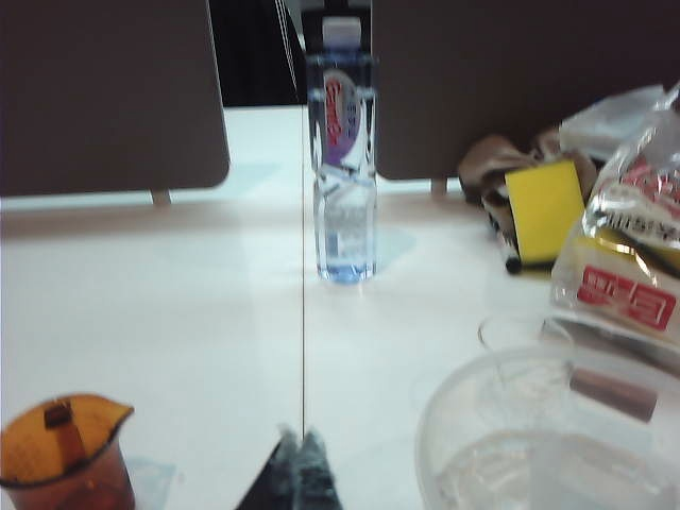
The camera depth at the small translucent amber measuring cup at pixel 66,456 is 26.4 cm.
Checking the spot at pixel 333,225 against the spot at pixel 132,482, the farther from the camera turns out to be the spot at pixel 333,225.
When the spot at pixel 388,95 and the spot at pixel 479,415 are compared by camera distance, the farther is the spot at pixel 388,95.
The range from the camera to the spot at pixel 543,174 is 50.8 cm.
Comparing the spot at pixel 135,340 with the spot at pixel 199,247, the object at greater depth is the spot at pixel 199,247.
The small translucent amber measuring cup at pixel 66,456 and the spot at pixel 543,174 sit about 47.5 cm from each other.
